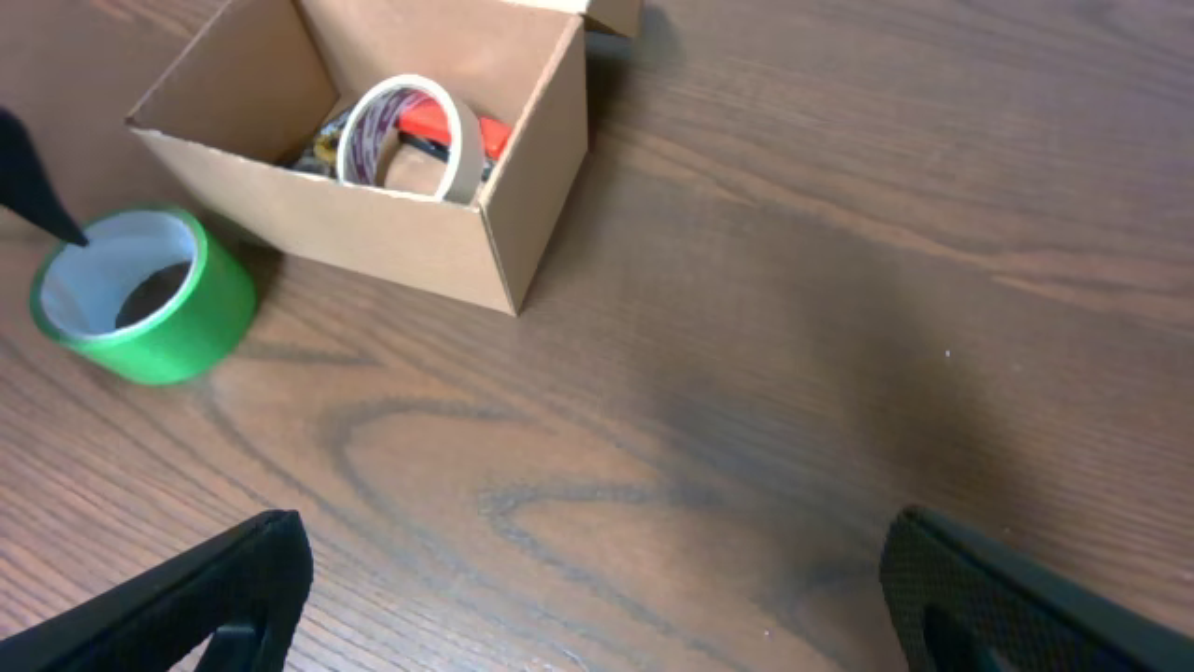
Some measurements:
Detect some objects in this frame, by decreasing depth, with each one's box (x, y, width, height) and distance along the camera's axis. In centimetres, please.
red plastic object: [397, 99, 114, 62]; 36.7 cm
white tape roll: [336, 75, 149, 130]; 35.6 cm
cardboard box: [127, 0, 515, 314]; 34.8 cm
green tape roll: [30, 209, 226, 176]; 33.2 cm

